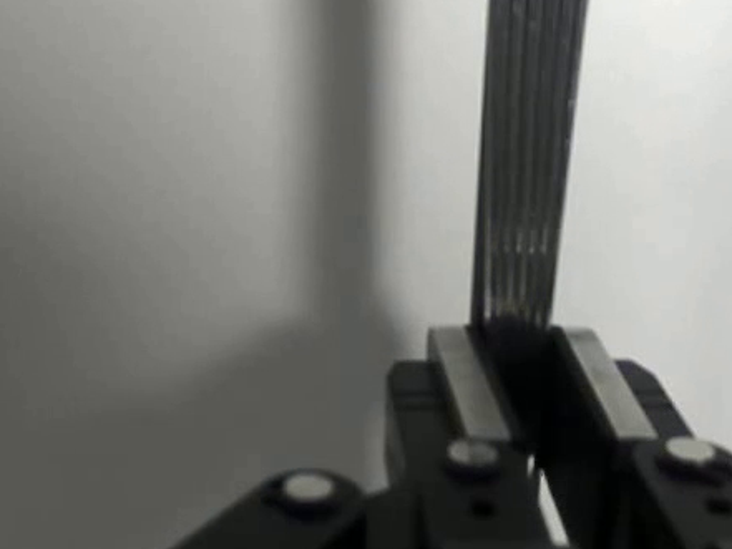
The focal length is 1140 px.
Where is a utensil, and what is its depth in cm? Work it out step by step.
Pixel: (540, 48)
Edge pixels: (485, 58), (580, 66)
Apparent size = sqrt((580 - 485)^2 + (66 - 58)^2) = 95 px
Physical size ≈ 1.2 cm
Distance from the camera = focal length * physical size / apparent size = 1140 * 1.2 / 95 = 14.4 cm
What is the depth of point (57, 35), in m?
0.19
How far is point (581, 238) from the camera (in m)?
0.20
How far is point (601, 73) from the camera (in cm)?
19.6
